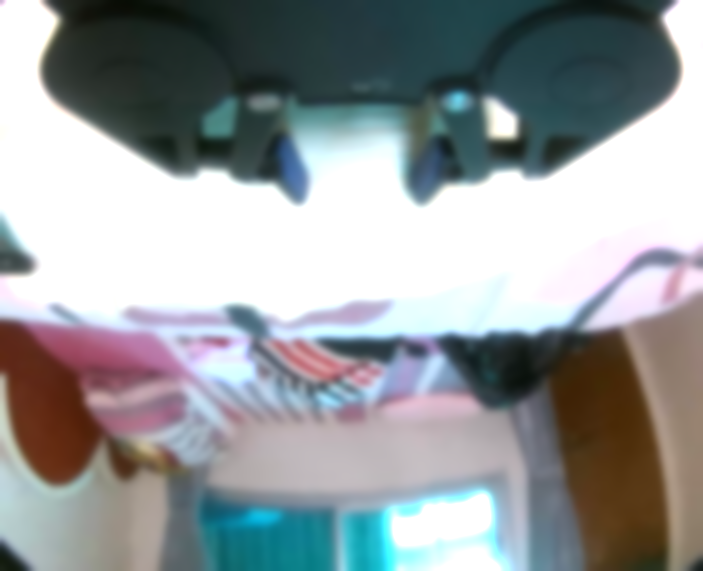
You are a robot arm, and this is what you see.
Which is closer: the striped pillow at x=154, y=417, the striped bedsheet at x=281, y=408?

striped pillow

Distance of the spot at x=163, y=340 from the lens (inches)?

32.3

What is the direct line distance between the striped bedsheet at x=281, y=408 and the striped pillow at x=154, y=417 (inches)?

22.2

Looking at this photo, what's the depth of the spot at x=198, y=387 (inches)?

43.4

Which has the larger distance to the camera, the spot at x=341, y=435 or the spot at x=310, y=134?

spot at x=341, y=435

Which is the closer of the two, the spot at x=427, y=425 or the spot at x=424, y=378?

spot at x=424, y=378

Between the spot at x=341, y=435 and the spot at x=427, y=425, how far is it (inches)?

17.4

